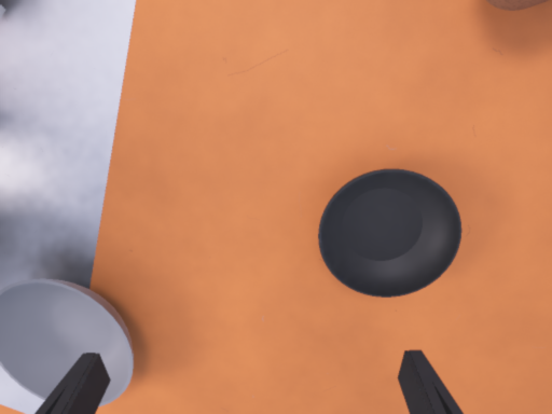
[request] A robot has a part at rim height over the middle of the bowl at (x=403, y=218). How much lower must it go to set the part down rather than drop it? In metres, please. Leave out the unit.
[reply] 0.023
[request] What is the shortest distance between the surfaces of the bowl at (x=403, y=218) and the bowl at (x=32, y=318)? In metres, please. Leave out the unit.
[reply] 0.181
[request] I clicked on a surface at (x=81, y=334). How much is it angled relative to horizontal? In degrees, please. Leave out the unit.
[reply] 0
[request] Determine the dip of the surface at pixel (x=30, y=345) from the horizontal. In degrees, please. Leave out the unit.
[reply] 44
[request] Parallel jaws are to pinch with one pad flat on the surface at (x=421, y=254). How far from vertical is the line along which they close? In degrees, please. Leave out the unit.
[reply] 35
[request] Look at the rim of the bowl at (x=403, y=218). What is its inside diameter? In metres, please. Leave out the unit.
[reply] 0.096
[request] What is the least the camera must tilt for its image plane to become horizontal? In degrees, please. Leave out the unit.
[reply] 19
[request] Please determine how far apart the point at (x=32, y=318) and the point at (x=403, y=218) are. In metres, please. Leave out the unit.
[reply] 0.358
